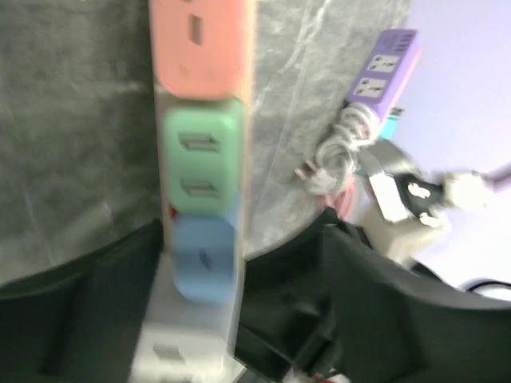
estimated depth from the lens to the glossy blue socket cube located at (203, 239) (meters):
0.128
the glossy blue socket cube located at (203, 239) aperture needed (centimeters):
2.7
